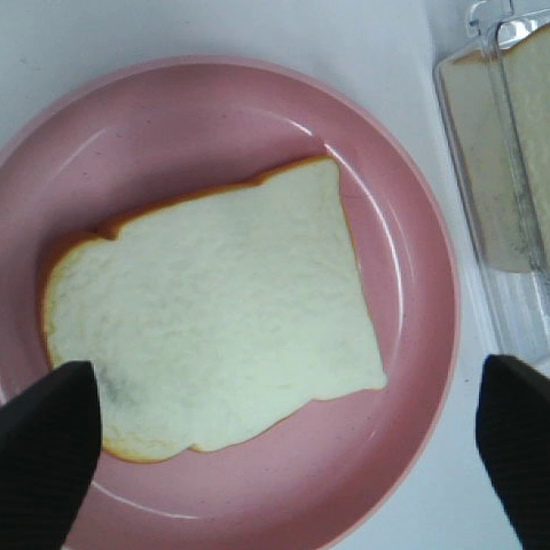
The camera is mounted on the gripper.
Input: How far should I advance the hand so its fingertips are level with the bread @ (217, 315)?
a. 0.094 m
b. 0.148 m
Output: a.
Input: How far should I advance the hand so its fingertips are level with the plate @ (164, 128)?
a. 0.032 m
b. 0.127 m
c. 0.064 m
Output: b.
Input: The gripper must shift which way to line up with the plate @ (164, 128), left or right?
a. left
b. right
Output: a.
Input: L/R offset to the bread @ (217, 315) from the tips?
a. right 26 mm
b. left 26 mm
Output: b.
